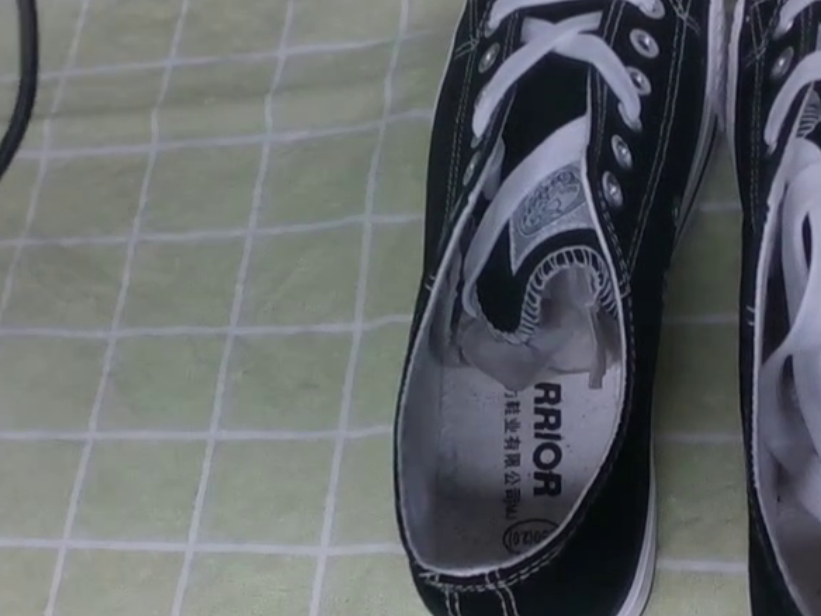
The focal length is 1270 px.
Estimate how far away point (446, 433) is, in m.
0.372
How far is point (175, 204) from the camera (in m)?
0.483
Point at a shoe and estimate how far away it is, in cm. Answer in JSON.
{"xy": [577, 103], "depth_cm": 34.9}
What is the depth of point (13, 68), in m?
0.536
